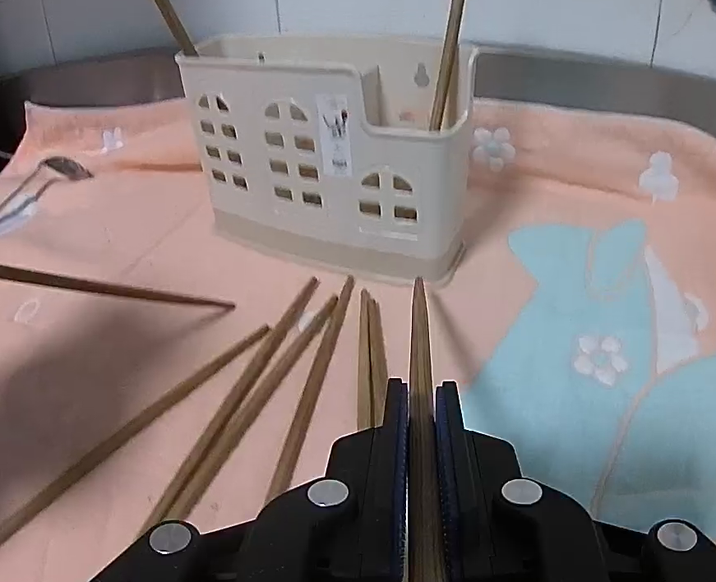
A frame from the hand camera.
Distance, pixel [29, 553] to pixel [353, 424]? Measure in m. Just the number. 0.193
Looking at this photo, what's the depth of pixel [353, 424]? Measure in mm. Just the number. 254
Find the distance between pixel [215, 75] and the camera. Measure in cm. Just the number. 28.9
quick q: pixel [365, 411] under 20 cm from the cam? Nope.
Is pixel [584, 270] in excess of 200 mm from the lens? Yep.
